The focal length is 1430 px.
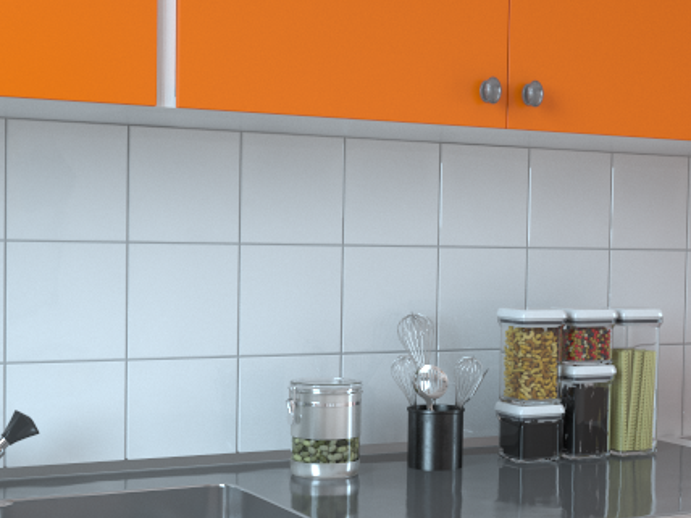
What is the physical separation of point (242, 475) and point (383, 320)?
1.31 ft

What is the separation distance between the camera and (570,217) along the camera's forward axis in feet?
8.74

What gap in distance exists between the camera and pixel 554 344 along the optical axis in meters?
2.41

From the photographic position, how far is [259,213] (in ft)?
7.88

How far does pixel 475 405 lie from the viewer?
259 cm

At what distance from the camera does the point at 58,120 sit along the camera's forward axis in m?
2.26

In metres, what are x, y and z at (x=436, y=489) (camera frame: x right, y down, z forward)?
(0.14, 0.35, 2.15)

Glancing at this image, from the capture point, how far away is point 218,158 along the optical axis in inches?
93.3

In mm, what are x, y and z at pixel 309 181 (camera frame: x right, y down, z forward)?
(-60, -130, 2439)

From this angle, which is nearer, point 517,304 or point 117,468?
point 117,468

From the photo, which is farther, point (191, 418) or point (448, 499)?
point (191, 418)

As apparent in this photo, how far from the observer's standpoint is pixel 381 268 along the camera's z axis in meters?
2.50

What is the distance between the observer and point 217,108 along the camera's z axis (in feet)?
6.52

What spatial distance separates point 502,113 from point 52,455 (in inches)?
34.4

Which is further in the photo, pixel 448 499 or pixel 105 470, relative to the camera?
pixel 105 470

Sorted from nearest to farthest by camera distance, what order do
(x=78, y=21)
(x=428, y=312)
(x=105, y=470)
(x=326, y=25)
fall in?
(x=78, y=21)
(x=326, y=25)
(x=105, y=470)
(x=428, y=312)

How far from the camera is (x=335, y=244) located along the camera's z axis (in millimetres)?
2465

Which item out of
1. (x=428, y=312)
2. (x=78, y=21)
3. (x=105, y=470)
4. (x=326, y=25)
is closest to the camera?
(x=78, y=21)

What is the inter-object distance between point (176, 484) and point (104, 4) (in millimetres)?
726

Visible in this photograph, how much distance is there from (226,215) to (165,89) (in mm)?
441

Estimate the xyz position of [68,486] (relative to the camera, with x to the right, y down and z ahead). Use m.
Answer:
(-0.41, 0.34, 2.17)

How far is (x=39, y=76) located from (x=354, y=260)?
755mm

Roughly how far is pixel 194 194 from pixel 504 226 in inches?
23.2
